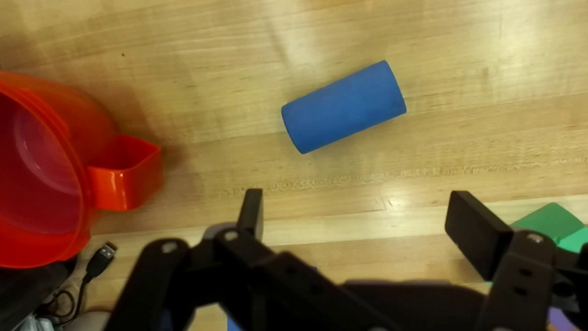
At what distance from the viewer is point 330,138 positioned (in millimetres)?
227

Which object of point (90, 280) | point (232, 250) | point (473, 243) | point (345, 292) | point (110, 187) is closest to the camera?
point (345, 292)

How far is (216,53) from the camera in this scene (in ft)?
0.825

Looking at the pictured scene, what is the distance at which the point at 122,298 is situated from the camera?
0.281ft

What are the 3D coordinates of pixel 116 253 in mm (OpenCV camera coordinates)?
(-175, 86, 331)

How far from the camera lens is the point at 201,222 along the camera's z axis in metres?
0.307

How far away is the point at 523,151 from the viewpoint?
25.0 cm

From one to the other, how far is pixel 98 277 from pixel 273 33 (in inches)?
11.67

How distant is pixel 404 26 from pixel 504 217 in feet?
0.553

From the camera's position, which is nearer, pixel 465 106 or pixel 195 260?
pixel 195 260

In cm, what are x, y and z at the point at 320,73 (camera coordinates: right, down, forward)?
(1.9, -6.8, 24.8)

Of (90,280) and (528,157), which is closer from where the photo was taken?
(528,157)

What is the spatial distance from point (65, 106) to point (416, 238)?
27.9cm

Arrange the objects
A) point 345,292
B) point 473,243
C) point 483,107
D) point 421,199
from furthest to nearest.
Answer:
1. point 421,199
2. point 483,107
3. point 473,243
4. point 345,292

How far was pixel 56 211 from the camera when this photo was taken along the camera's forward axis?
279 millimetres

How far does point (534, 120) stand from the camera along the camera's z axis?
0.242 meters

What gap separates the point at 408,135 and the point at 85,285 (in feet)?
1.146

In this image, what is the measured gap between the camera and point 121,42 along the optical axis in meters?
0.256

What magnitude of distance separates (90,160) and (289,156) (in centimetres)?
14.0

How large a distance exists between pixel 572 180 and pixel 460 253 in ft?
0.322

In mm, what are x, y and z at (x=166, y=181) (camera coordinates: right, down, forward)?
(-112, 14, 295)

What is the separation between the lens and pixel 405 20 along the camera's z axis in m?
0.230

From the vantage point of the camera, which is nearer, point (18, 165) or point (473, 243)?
point (473, 243)
